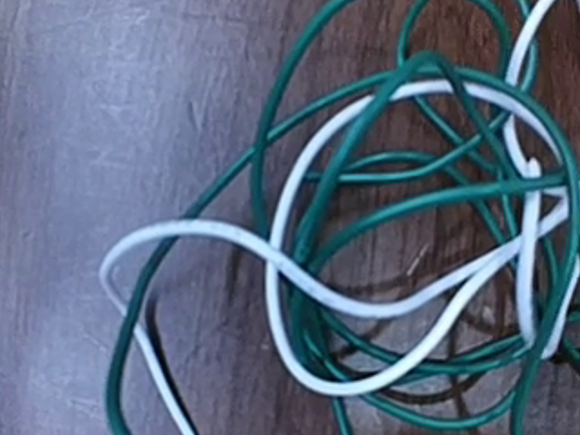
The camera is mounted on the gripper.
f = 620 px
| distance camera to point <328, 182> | 9.7 cm |
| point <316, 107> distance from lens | 11.6 cm |
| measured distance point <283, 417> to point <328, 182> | 4.4 cm |
